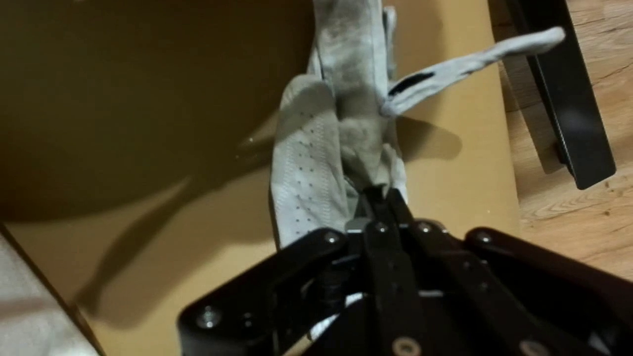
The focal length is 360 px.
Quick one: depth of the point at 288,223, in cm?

17.2

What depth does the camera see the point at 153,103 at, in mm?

188

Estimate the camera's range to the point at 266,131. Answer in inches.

7.8

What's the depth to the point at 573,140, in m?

0.651

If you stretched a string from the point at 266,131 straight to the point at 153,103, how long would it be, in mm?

59

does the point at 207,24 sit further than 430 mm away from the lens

No.

